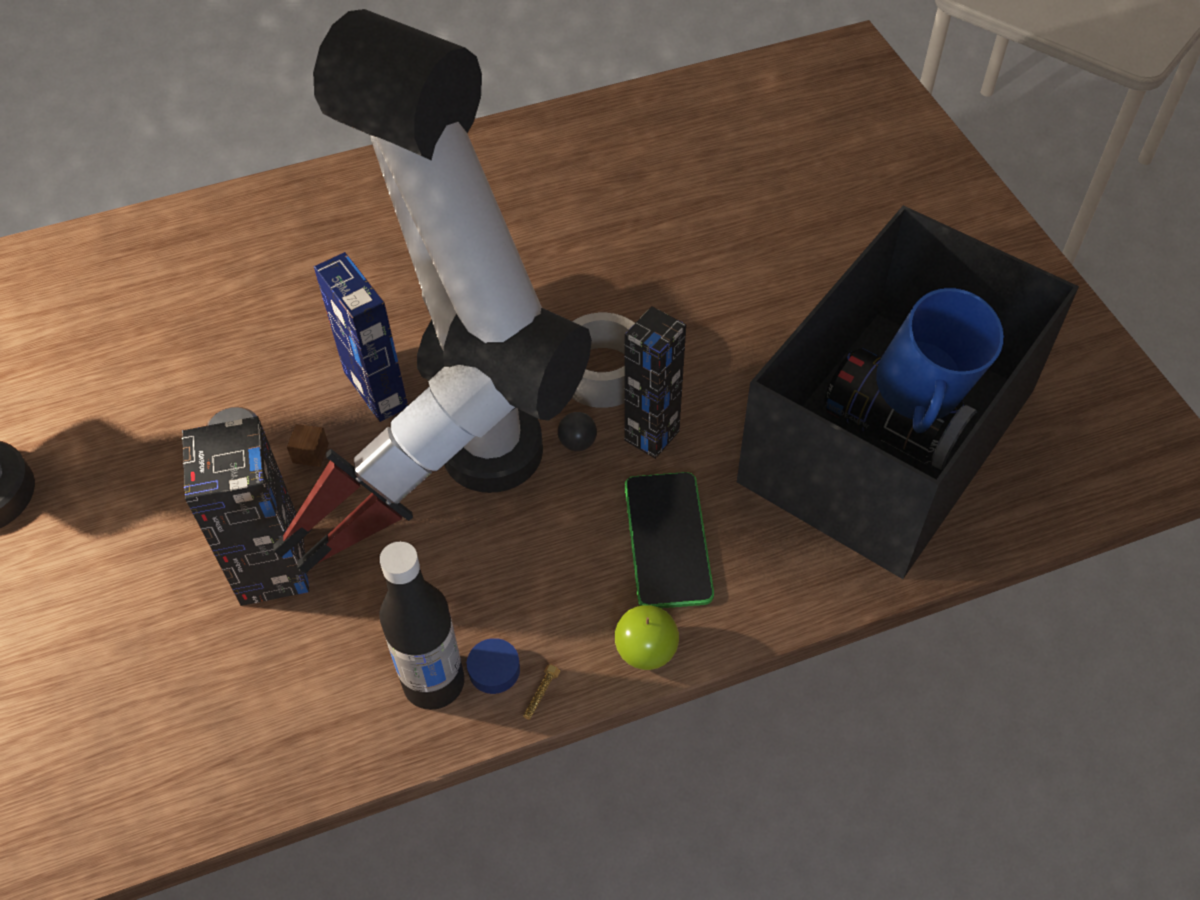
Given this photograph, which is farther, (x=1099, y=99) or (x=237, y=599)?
(x=1099, y=99)

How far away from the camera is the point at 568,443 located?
131.7cm

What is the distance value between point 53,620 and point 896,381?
2.861ft

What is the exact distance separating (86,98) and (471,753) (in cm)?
229.1

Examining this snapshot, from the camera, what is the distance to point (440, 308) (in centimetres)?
109.2

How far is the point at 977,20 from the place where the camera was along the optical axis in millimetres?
2251

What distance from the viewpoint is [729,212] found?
155.6cm

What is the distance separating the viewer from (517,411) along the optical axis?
50.53 inches

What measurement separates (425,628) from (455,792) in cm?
90.8

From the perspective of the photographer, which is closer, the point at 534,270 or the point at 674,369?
the point at 674,369

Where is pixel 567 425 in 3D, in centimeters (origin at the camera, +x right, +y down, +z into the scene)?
(-3.5, -2.6, 131.4)

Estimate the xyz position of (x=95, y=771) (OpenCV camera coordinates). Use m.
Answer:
(-0.465, 0.296, 1.138)

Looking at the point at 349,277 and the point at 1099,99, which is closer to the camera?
the point at 349,277

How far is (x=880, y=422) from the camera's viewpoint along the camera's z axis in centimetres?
129.2

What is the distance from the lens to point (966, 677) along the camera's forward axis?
1977mm

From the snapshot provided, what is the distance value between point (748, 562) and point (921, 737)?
81.8 centimetres

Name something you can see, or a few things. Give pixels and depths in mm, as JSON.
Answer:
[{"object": "box", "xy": [242, 508], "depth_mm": 1108}]

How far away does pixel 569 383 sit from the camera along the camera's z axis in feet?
3.320
